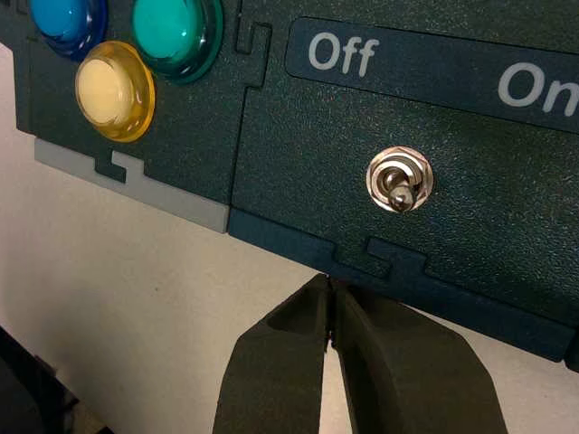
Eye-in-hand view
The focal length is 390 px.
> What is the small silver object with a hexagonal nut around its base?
A metal toggle switch
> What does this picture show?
A dark gripper is in front of a dark panel that has coloured push buttons and a metal toggle switch.
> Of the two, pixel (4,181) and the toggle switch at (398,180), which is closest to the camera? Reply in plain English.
Between pixel (4,181) and the toggle switch at (398,180), the lens is nearest to the toggle switch at (398,180).
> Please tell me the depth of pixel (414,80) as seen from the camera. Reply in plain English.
From the lens, pixel (414,80) is about 9.1 centimeters away.
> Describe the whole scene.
A dark textured control panel made of interlocking pieces sits on a pale surface. It has blue, green and yellow round buttons on the left, and a metal toggle switch below a label strip reading "Off" and "On". Two dark gripper fingers reach in from the bottom of the view.
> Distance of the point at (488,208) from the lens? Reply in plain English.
The distance from the camera to the point at (488,208) is 8.9 centimeters.
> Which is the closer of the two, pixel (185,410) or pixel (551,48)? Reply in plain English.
Pixel (185,410) and pixel (551,48) differ in depth, and the closer of them is pixel (551,48).
